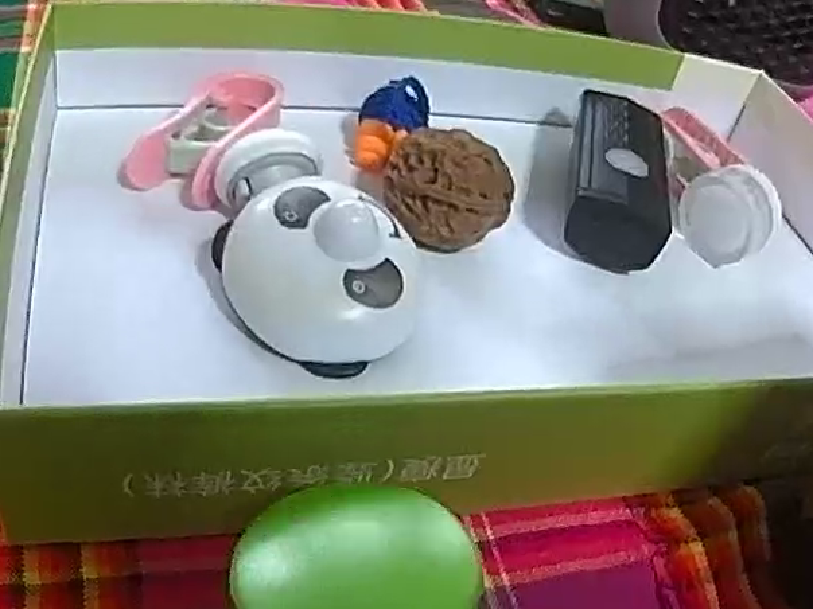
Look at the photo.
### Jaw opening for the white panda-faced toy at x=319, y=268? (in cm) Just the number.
3.7

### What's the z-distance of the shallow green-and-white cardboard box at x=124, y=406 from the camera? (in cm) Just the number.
11.1

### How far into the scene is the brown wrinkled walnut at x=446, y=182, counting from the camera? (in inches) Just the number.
7.5

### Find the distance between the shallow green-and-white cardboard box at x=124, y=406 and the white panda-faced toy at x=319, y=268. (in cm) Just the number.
6.5

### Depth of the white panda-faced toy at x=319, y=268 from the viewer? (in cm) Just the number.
16.5

